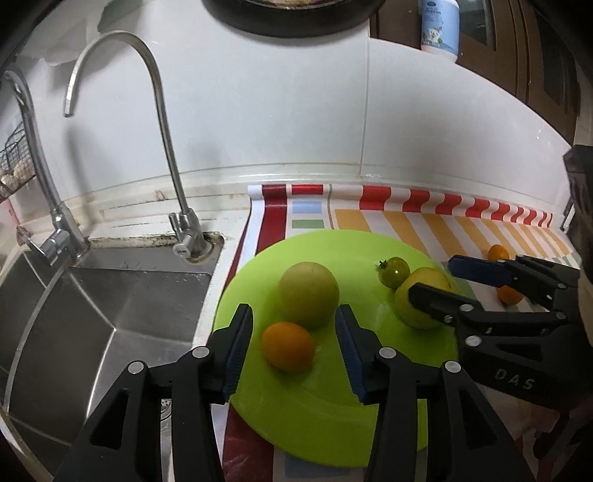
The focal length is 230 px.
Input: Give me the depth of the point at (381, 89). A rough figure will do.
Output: roughly 0.22 m
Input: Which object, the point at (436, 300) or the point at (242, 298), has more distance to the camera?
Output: the point at (242, 298)
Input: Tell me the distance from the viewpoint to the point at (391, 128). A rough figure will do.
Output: roughly 0.25 m
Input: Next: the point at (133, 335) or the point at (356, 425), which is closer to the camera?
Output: the point at (356, 425)
